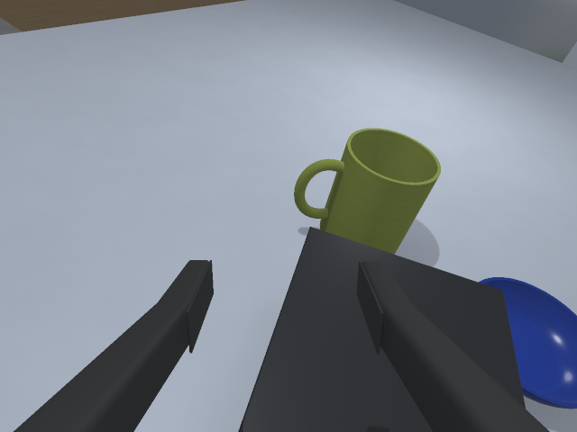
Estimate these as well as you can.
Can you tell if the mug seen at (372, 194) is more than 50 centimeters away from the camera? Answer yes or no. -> No.
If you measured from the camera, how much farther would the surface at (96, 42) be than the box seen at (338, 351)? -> Around 40.3 centimeters.
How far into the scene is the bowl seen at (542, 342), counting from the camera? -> Around 32.7 centimeters.
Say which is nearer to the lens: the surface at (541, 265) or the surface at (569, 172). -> The surface at (541, 265).
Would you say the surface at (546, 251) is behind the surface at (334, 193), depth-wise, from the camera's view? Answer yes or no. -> Yes.
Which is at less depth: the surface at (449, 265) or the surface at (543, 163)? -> The surface at (449, 265).
